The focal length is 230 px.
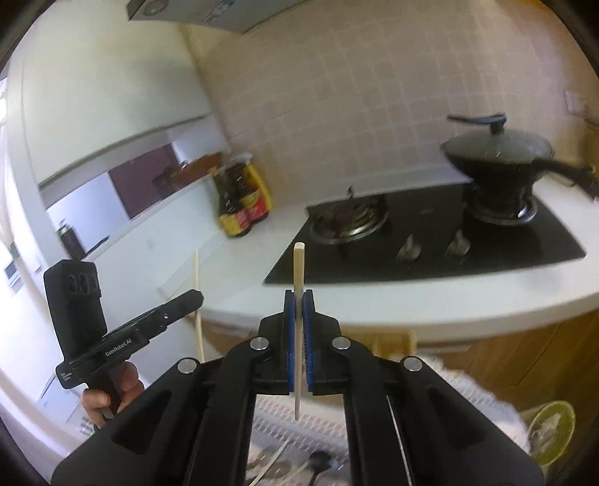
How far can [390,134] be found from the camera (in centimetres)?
67.0

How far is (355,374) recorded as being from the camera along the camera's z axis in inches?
2.45

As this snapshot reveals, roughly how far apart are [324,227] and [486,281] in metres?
0.421

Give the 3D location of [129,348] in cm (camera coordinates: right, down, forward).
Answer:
(-12.2, 7.6, 12.0)

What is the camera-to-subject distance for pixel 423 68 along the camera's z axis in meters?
0.489

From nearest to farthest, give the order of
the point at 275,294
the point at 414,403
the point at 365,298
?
the point at 414,403 → the point at 365,298 → the point at 275,294

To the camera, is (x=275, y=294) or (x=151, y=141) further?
(x=151, y=141)

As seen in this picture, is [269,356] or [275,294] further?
[275,294]

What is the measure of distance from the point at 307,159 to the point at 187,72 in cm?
66.3

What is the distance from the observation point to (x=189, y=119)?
741mm

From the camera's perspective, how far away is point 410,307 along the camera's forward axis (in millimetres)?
313

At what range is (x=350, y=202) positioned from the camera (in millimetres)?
619

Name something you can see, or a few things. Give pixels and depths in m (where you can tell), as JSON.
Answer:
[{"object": "striped woven cloth", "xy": [468, 396]}, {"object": "lidded black wok", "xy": [498, 157]}, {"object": "beige tiled wall", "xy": [356, 94], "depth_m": 0.633}]

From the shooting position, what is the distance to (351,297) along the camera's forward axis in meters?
0.383

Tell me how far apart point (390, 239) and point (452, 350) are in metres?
0.272

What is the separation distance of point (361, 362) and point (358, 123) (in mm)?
790

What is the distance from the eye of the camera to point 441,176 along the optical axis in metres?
0.645

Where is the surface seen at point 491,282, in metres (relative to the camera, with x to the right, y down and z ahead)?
(0.310, 0.062, 0.271)
